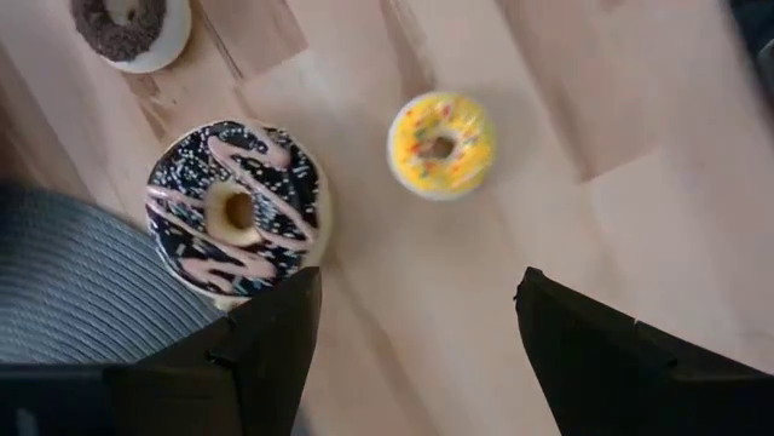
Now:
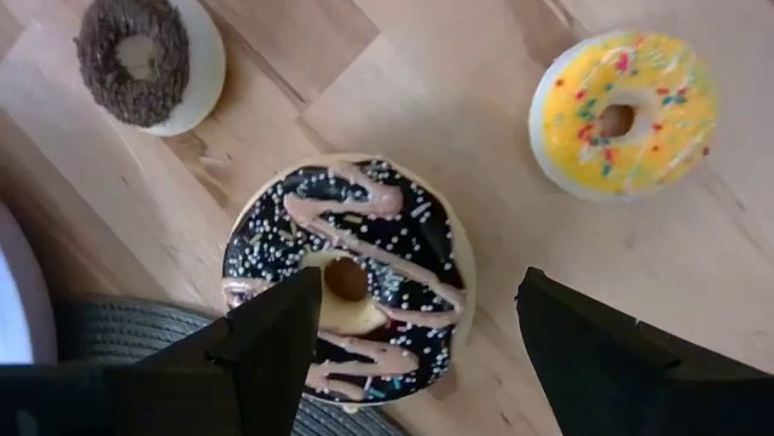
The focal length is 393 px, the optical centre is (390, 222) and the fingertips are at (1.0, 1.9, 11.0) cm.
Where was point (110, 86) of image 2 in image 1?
[93, 23]
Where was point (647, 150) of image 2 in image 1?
[451, 169]
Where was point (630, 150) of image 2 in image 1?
[441, 166]
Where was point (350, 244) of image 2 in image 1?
[247, 180]
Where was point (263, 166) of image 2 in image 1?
[198, 114]
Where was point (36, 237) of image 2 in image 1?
out of view
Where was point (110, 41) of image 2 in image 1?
out of view
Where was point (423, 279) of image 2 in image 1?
[291, 215]
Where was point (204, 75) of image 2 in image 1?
[171, 37]
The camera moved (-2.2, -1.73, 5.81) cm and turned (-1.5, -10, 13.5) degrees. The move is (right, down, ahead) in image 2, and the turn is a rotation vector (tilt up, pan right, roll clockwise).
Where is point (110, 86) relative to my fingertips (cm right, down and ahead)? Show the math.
Same point in image 1: (93, 23)
Lens distortion: small
With the camera's turn undone = (93, 23) rotated by (1.5, 10, -13.5) degrees = (153, 93)
Shift in x = 153 - 110 = 43 px
Pixels from centre = 153 - 390 = -237 px
Depth = (focal length · move right - pixels from centre · move ahead) / shift = (393 · (-2.2) - (-237) · 5.81) / 43 = (-864.6 - (-1376.97)) / 43 = 512.37 / 43 = 11.9 cm
Right of the camera ≈ -8.6 cm
Down from the camera ≈ -4.2 cm
Offset = (right, down, depth) - fingertips = (-8.6, -4.2, 11.9) - (1.0, 1.9, 11.0) = (-9.6, -6.1, 0.9) cm
Between the fingers? no
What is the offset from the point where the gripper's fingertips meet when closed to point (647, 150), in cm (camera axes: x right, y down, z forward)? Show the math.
Same point in image 1: (451, 169)
Lens distortion: small
With the camera's turn undone = (451, 169) rotated by (1.5, 10, -13.5) degrees = (507, 134)
Shift in x = 507 - 647 = -140 px
Pixels from centre = 507 - 390 = 117 px
Depth = (focal length · move right - pixels from centre · move ahead) / shift = (393 · (-2.2) - 117 · 5.81) / (-140) = (-864.6 - 679.77) / (-140) = -1544.37 / (-140) = 11.0 cm
Right of the camera = (x - centre x) · depth / focal length = (647 - 390) · 11.0 / 393 = 7.2 cm
Down from the camera = (y - centre y) · depth / focal length = (150 - 222) · 11.0 / 393 = -2.0 cm
Offset = (right, down, depth) - fingertips = (7.2, -2.0, 11.0) - (1.0, 1.9, 11.0) = (6.2, -3.9, 0.0) cm
Between the fingers? no
